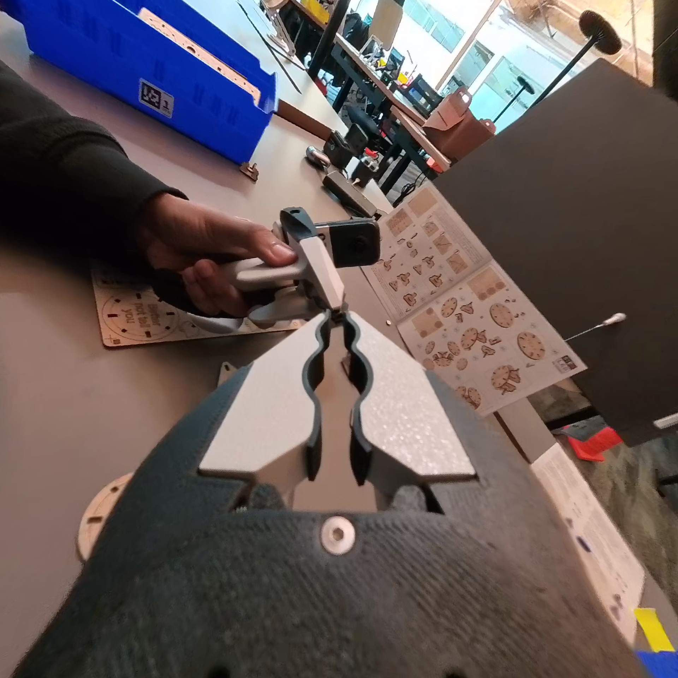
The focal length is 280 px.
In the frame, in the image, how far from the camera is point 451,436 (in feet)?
0.24

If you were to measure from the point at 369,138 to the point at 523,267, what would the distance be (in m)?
2.93

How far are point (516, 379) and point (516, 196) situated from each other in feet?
0.89

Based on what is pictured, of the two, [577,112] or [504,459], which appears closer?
[504,459]

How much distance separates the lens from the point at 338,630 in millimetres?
40

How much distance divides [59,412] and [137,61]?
436mm

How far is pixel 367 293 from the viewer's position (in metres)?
0.47

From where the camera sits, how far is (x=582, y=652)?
3.8cm

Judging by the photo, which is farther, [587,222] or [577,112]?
[577,112]

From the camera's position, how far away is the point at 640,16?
3.53 metres

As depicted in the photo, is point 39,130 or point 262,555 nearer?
point 262,555

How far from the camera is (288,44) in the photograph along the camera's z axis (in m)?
1.00

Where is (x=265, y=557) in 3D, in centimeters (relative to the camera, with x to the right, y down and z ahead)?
(-1.2, 3.6, 4.7)

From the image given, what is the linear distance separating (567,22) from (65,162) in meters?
7.12

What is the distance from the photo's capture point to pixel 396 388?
8.7 cm

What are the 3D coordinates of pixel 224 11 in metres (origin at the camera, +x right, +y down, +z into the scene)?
(-0.355, -1.018, 0.885)

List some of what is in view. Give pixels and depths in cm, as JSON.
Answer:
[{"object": "dark upright panel", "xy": [568, 220], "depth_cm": 38.7}, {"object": "plywood sheet", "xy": [121, 322], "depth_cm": 22.9}, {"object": "grey desk", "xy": [55, 403], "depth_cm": 18.1}, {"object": "blue bin", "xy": [110, 55], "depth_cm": 34.8}, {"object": "printed instruction sheet", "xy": [477, 330], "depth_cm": 40.1}]

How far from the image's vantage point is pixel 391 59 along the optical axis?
2.42 metres
